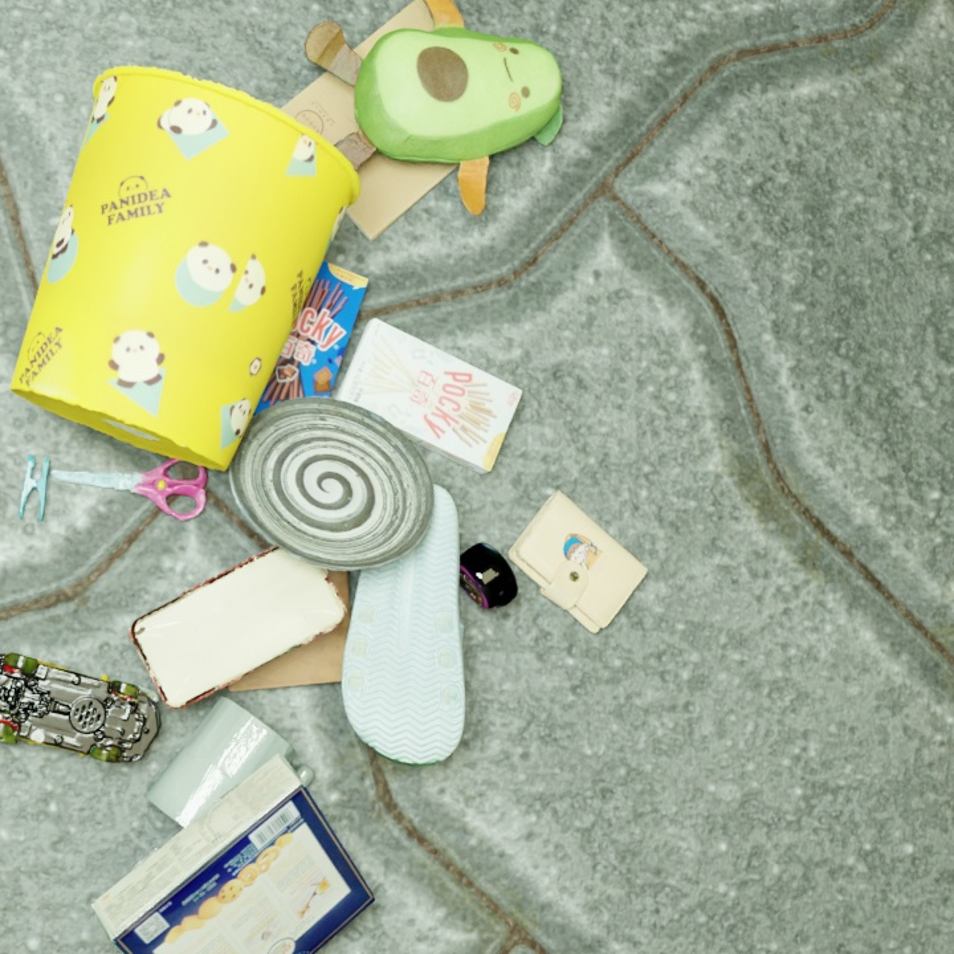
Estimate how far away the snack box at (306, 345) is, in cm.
108.7
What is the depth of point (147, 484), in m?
1.04
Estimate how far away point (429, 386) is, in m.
1.10
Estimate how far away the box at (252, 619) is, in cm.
100.7
